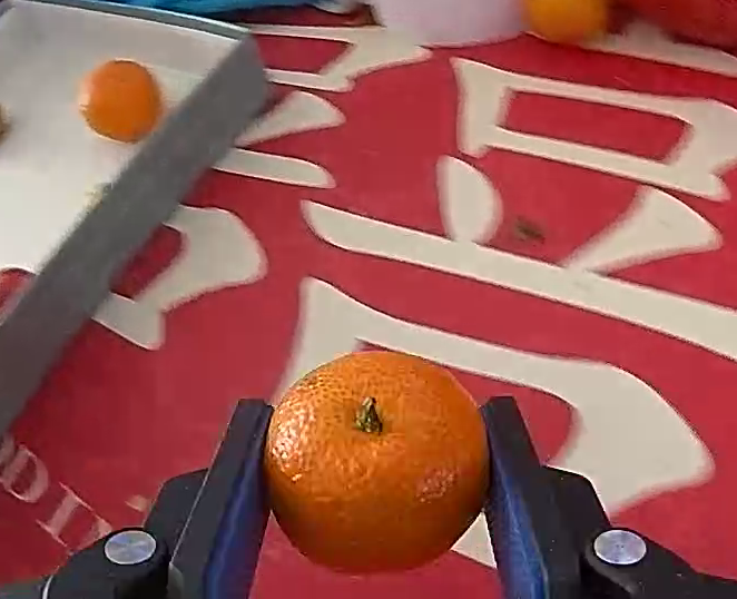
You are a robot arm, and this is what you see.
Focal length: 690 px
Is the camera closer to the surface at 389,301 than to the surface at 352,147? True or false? True
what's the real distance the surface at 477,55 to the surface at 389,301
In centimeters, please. 11.8cm
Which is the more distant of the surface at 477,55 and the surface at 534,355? The surface at 477,55
